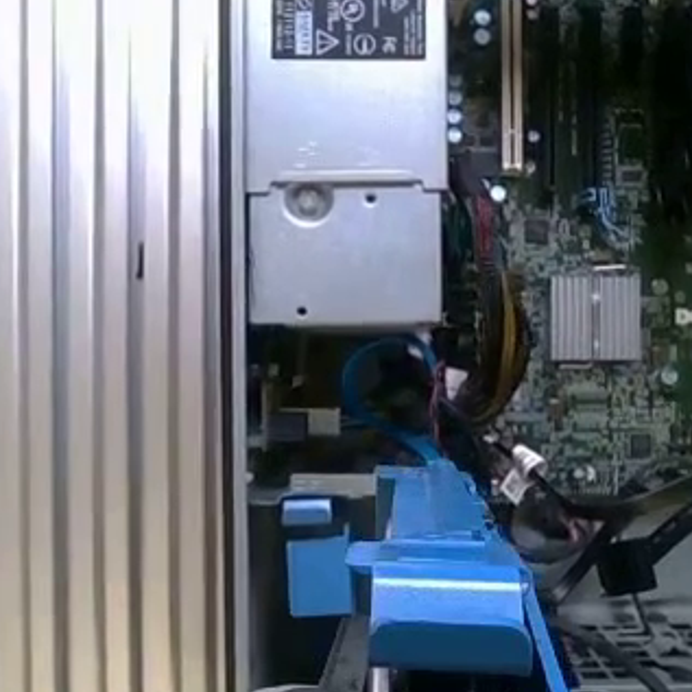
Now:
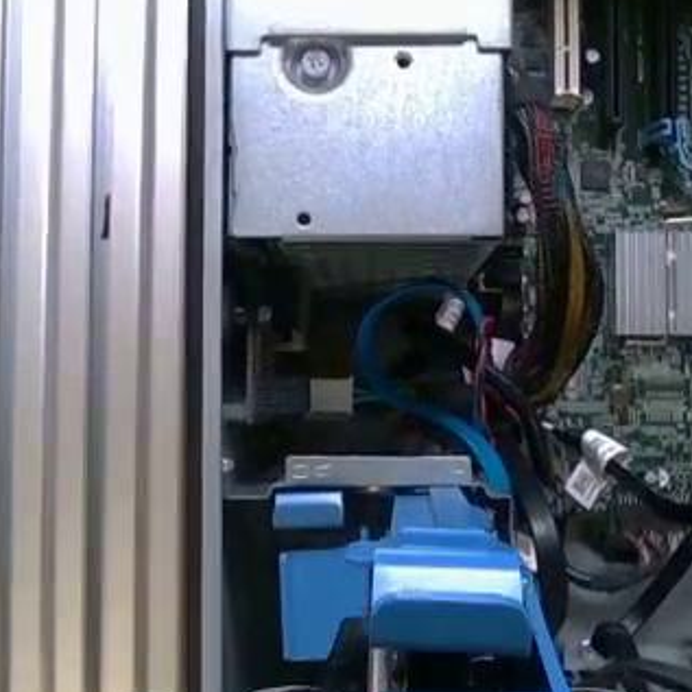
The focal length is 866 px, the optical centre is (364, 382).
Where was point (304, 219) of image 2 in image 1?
[302, 311]
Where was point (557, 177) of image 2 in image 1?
[495, 253]
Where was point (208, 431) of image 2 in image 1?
[237, 460]
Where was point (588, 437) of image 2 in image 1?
[516, 451]
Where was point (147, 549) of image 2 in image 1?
[178, 530]
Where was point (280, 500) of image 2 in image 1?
[287, 506]
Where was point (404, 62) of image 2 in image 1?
[371, 199]
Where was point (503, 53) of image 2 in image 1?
[441, 192]
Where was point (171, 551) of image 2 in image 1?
[197, 532]
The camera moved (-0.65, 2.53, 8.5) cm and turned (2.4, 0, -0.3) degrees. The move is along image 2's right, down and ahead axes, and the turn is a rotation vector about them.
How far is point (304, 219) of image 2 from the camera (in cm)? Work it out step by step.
Same point in image 1: (302, 311)
Lens distortion: small
Corrected for the turn = (302, 311) rotated by (-2.4, 0, 0.3) degrees = (302, 347)
Shift in y = 347 − 219 = 128 px
Pixels from centre = 347 − 382 = -35 px
Depth = (focal length × move down − pixels from centre × move ahead) / shift = (866 × 2.53 − (-35) × 8.5) / 128 = (2190.98 − (-297.5)) / 128 = 2488.48 / 128 = 19.4 cm
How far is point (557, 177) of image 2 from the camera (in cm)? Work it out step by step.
Same point in image 1: (495, 253)
Lens distortion: small
Corrected for the turn = (495, 253) rotated by (-2.4, 0, 0.3) degrees = (495, 291)
Shift in y = 291 − 177 = 114 px
Pixels from centre = 291 − 382 = -91 px
Depth = (focal length × move down − pixels from centre × move ahead) / shift = (866 × 2.53 − (-91) × 8.5) / 114 = (2190.98 − (-773.5)) / 114 = 2964.48 / 114 = 26.0 cm
